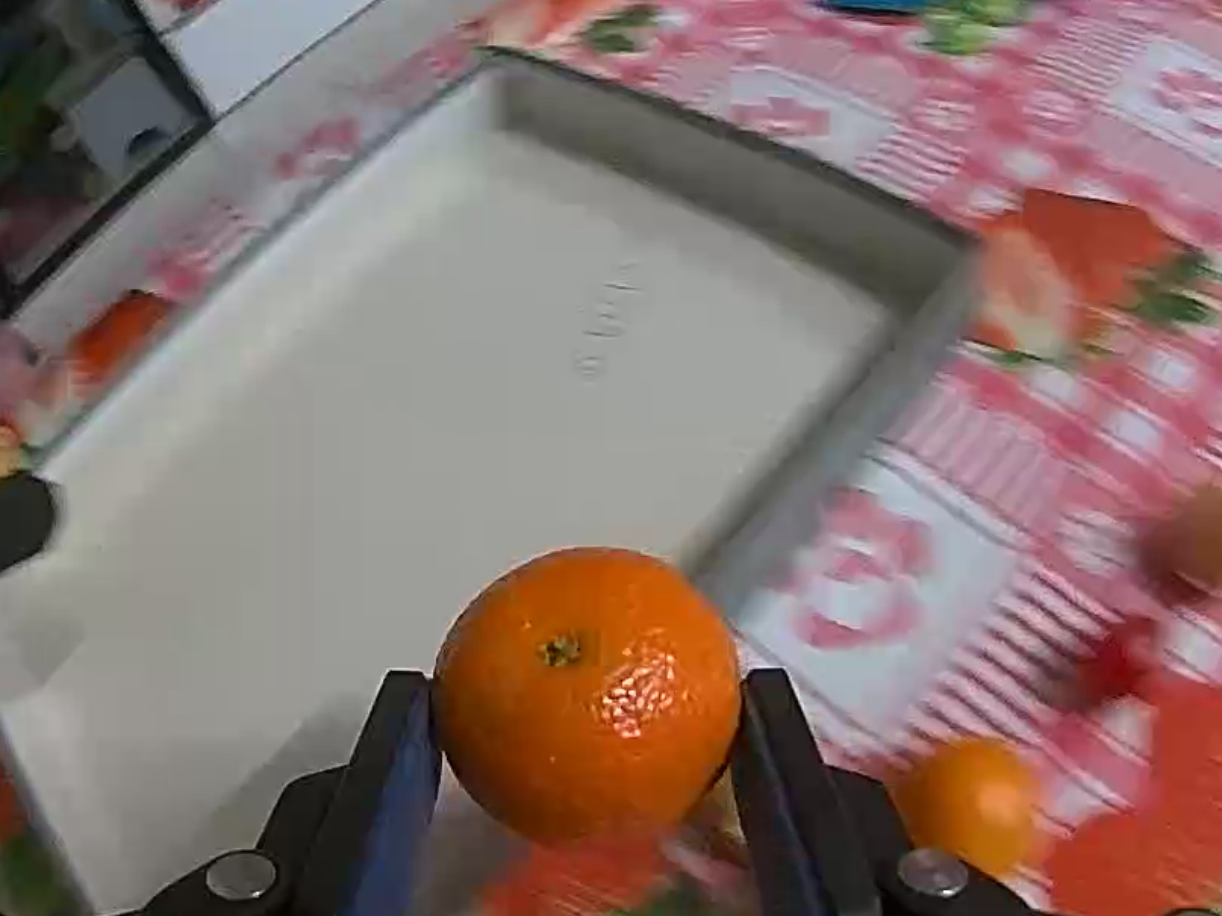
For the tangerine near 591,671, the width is 3.7 centimeters.
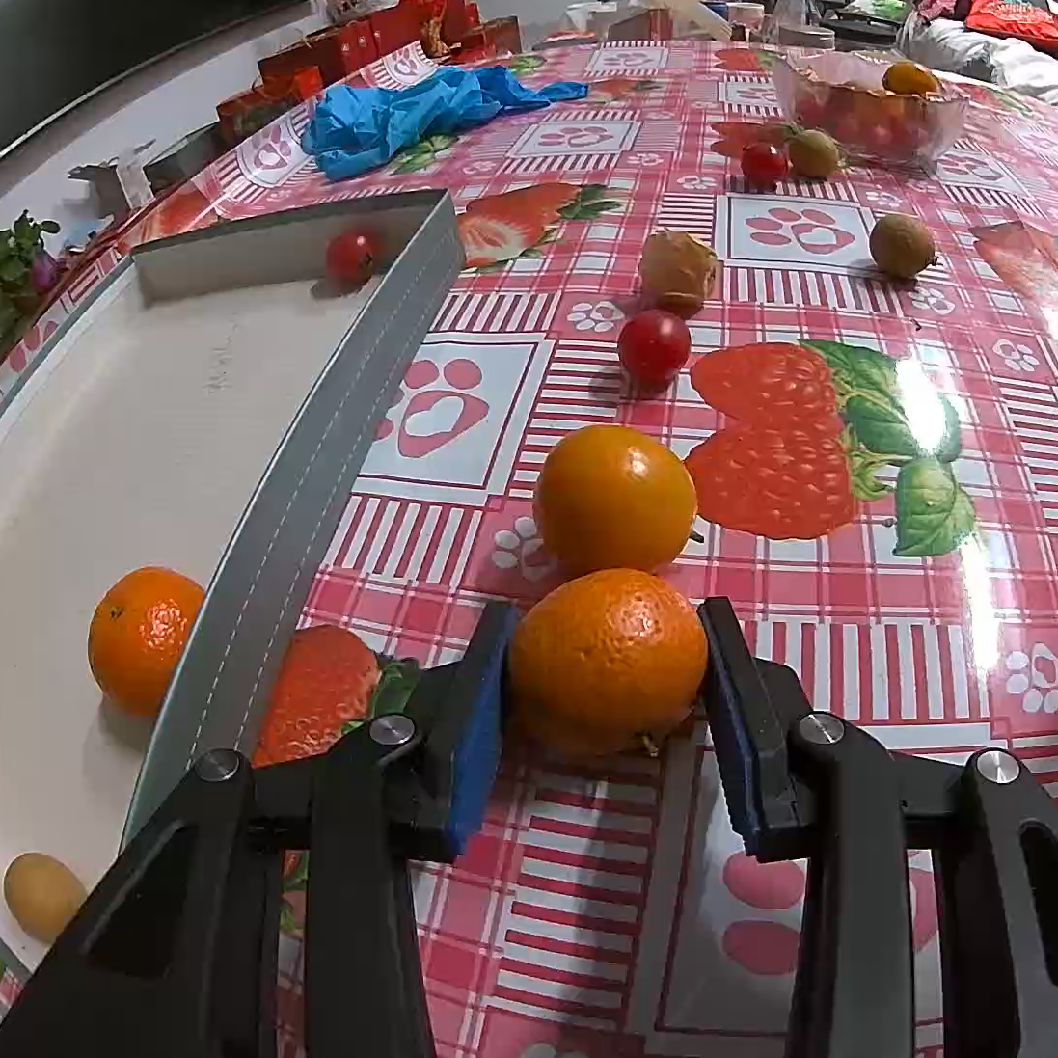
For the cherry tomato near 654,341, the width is 2.0 centimeters.
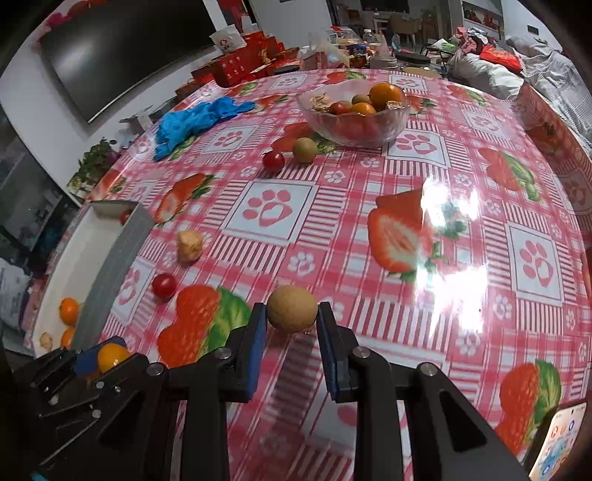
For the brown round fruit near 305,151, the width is 2.4 centimeters.
